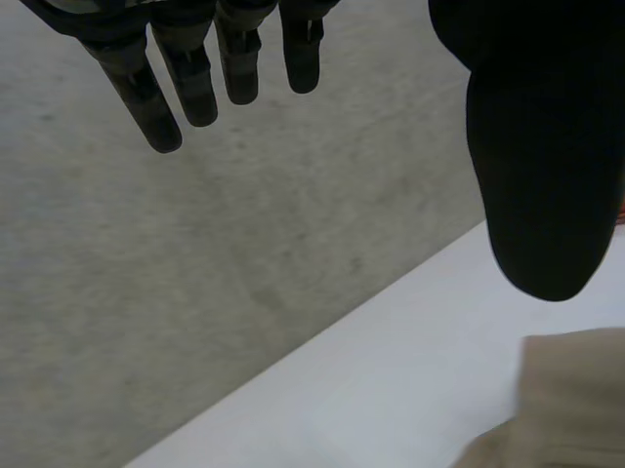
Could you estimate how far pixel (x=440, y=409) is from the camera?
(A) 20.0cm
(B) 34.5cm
(B) 34.5cm
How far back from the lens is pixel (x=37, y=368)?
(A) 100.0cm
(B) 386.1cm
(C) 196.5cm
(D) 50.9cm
(D) 50.9cm
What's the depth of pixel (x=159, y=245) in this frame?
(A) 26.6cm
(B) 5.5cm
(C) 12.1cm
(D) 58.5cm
(D) 58.5cm
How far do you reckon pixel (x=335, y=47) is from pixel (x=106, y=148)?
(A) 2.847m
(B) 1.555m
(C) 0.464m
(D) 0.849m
(C) 0.464m
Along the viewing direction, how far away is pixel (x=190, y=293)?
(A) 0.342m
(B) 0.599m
(B) 0.599m
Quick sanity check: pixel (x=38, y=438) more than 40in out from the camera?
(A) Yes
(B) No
(B) No
